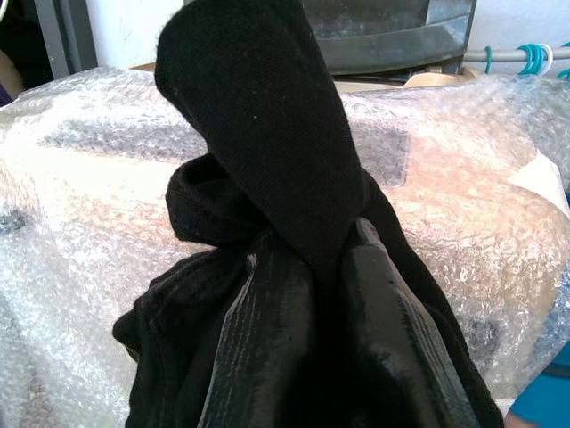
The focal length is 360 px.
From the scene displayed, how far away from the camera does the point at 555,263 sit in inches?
7.14

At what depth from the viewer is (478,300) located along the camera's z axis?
197mm

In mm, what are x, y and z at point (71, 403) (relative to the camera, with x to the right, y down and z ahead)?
(-187, 169, 312)

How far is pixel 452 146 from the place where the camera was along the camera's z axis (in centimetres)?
21.0

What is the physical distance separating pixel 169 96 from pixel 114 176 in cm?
19.5

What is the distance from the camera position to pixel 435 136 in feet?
0.710

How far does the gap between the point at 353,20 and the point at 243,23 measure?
0.510 m

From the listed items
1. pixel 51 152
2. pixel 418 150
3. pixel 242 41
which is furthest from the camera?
pixel 51 152

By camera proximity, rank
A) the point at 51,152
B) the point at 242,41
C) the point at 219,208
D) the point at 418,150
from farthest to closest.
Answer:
the point at 51,152 → the point at 418,150 → the point at 219,208 → the point at 242,41

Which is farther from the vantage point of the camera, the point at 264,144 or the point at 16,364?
the point at 16,364

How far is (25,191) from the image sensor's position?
276 millimetres

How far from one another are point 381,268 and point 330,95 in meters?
0.036

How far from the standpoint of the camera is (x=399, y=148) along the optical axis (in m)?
0.216

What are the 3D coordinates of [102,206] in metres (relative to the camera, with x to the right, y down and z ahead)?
(-0.127, -0.002, 0.249)

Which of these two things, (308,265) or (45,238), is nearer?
(308,265)

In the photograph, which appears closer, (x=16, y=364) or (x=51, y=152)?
(x=51, y=152)

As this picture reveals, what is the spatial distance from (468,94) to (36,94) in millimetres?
360

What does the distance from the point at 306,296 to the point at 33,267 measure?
0.313 metres

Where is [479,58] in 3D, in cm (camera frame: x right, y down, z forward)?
(26.9, -21.0, 50.0)

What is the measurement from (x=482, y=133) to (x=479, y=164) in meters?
0.026

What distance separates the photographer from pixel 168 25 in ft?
0.225

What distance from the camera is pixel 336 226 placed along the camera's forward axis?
0.239 ft

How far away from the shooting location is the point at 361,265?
0.066 m
